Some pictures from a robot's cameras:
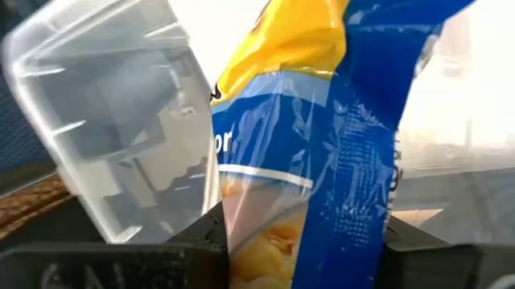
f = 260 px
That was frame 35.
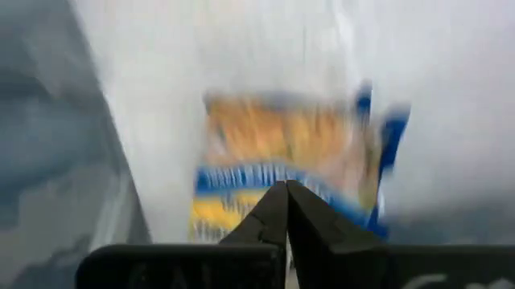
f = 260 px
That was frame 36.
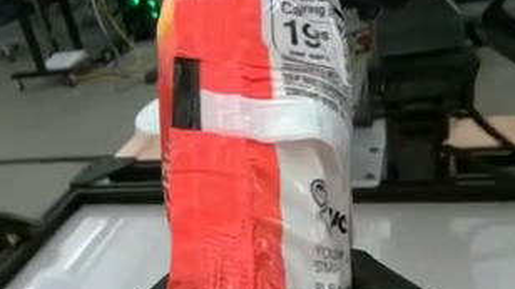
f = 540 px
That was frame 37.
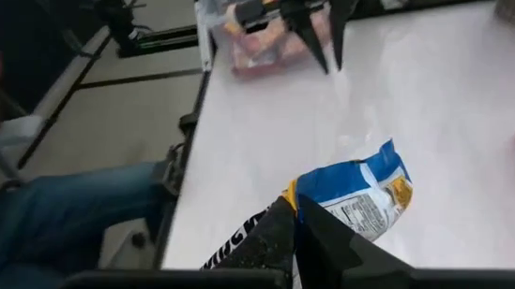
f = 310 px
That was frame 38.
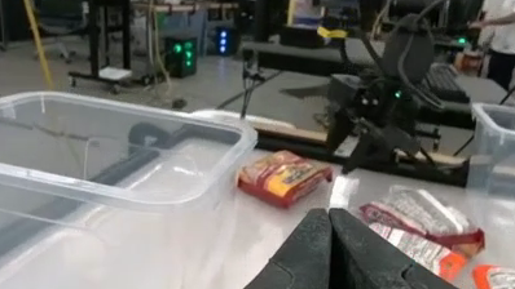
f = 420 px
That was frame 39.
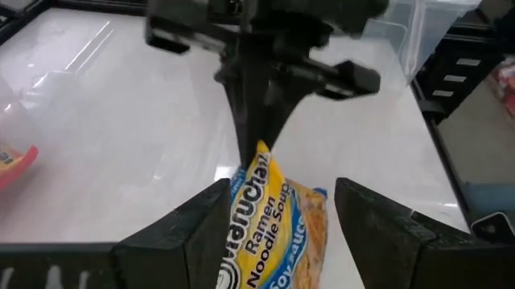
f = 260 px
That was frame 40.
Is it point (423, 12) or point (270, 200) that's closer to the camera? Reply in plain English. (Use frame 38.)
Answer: Point (270, 200) is closer.
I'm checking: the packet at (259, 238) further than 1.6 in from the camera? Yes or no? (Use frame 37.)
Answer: Yes.
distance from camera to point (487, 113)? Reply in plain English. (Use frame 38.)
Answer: 18.3 in, roughly.
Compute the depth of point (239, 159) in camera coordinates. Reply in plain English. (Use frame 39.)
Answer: 13.9 in, roughly.
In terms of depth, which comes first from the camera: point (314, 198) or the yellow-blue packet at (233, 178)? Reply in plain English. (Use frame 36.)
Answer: The nearer one is point (314, 198).
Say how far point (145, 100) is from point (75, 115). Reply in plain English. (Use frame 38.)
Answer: Around 21.5 in.
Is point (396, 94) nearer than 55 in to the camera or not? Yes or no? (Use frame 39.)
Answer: Yes.
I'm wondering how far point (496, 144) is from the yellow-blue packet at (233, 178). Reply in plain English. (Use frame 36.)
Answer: Looks like 8.5 in.
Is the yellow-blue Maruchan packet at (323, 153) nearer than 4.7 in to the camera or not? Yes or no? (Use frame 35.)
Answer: Yes.
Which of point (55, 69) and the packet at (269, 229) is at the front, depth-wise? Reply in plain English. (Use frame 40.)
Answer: The packet at (269, 229) is closer.
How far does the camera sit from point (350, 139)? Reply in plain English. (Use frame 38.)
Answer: It's about 19.3 in away.
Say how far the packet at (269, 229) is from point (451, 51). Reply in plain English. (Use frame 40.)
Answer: Roughly 23.5 in in a straight line.
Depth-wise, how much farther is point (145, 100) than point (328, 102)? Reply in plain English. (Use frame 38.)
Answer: Close to 61.4 in.
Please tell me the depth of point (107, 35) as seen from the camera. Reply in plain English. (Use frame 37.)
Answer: Estimated at 186.0 in.
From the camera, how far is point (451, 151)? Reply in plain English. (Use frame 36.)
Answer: Around 8.3 in.
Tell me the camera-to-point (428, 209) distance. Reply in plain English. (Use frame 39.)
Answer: I'd estimate 19.9 in.
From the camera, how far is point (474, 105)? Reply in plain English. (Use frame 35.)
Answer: I'd estimate 6.8 in.
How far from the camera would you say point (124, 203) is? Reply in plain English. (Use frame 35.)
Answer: 7.8 in or so.
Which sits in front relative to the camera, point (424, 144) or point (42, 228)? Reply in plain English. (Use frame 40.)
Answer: It looks like point (42, 228) is nearer.
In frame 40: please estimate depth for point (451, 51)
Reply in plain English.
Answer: Estimated at 21.2 in.
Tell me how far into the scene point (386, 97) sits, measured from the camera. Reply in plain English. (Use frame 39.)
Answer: About 22.0 in.
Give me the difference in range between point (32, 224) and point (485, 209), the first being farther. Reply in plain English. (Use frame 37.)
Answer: It's 3.0 in deeper.
